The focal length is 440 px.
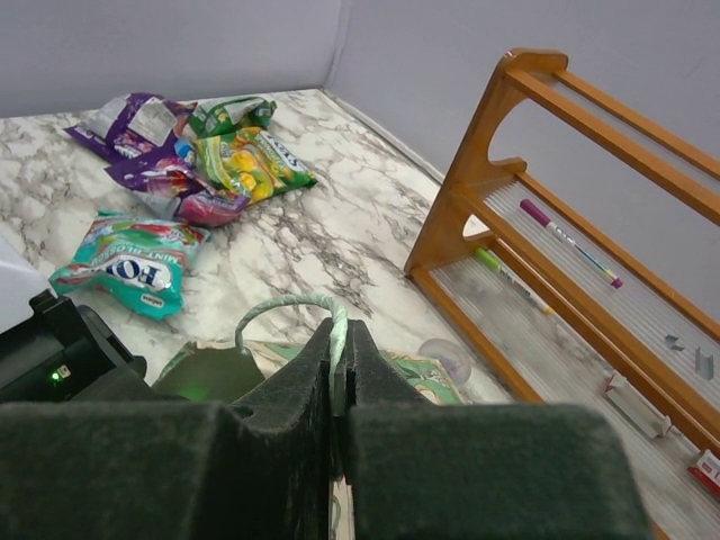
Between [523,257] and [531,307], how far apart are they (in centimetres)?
21.4

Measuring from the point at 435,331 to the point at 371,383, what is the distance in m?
0.479

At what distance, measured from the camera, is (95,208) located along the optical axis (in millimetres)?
550

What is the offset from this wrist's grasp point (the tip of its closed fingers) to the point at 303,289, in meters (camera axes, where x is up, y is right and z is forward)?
(-0.004, -0.066, 0.399)

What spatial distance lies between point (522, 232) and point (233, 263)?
0.342 m

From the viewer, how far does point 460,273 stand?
64.8 cm

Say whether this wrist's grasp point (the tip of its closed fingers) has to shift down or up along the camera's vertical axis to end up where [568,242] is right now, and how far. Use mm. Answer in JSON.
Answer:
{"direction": "up", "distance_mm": 50}

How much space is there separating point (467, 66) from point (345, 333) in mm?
741

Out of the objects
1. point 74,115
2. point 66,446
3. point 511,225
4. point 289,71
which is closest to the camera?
point 66,446

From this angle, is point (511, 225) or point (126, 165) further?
point (126, 165)

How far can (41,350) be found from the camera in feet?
0.739

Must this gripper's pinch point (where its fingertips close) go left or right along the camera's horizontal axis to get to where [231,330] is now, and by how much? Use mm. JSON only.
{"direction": "left", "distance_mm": 135}

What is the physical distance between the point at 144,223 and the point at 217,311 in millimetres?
131

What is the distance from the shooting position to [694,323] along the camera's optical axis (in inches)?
17.58

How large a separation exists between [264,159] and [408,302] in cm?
30.4

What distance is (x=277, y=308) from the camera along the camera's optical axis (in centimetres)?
51.6

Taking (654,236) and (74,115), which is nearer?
(654,236)

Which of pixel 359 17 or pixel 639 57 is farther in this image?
pixel 359 17

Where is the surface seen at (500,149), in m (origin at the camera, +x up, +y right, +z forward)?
(0.209, 0.235, 0.752)

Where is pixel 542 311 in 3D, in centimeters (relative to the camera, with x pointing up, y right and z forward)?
(-5.7, 26.2, 63.9)

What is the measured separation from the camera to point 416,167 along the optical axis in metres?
0.846

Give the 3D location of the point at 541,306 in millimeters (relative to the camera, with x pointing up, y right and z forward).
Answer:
(-50, 262, 643)

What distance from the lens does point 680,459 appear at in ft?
1.677

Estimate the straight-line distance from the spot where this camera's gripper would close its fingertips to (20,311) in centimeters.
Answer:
17.4

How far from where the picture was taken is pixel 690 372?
0.388m

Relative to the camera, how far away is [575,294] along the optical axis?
16.58 inches

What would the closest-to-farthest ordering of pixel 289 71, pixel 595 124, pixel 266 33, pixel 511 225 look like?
pixel 595 124
pixel 511 225
pixel 266 33
pixel 289 71
